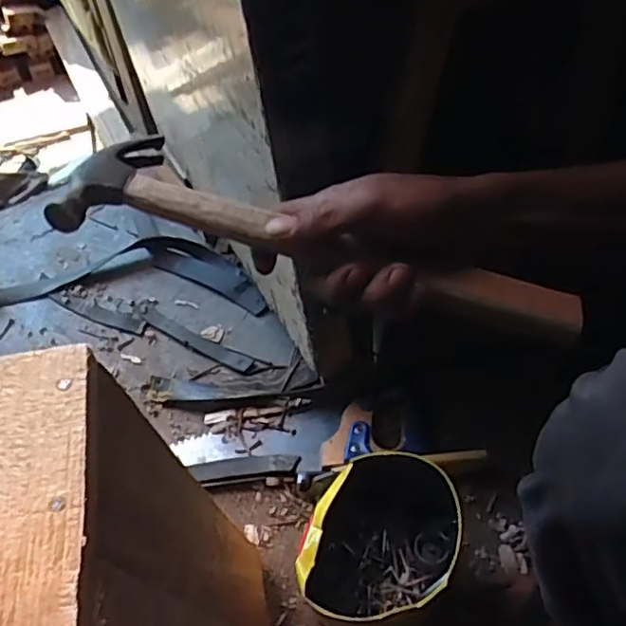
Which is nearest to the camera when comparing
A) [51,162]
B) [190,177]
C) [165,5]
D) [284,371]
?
[284,371]

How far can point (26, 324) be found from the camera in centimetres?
90.0

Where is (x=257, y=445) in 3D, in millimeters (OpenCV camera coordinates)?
(-68, 162, 759)

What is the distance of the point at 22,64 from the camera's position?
146.4 cm

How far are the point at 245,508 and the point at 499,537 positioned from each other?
0.287 meters

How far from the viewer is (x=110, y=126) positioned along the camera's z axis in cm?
122.9

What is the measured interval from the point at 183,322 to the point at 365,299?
0.558 m

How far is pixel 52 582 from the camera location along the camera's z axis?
240mm

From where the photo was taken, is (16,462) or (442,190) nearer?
(16,462)

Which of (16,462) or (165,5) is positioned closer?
(16,462)

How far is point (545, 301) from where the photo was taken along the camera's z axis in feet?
1.246

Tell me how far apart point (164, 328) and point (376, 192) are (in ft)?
1.941

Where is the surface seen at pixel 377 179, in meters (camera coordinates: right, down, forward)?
(0.038, -0.077, 0.360)

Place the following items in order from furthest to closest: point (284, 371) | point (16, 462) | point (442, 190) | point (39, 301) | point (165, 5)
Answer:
1. point (165, 5)
2. point (39, 301)
3. point (284, 371)
4. point (442, 190)
5. point (16, 462)

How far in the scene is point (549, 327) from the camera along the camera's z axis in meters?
0.378

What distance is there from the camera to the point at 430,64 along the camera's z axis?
78.9 cm

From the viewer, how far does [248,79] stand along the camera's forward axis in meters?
0.472

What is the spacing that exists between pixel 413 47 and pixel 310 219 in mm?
488

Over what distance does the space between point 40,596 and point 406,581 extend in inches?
17.28

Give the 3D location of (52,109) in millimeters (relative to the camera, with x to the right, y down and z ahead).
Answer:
(-588, -460, 1403)

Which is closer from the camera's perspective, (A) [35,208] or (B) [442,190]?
(B) [442,190]

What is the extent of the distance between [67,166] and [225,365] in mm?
675

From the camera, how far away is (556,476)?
31.9 centimetres
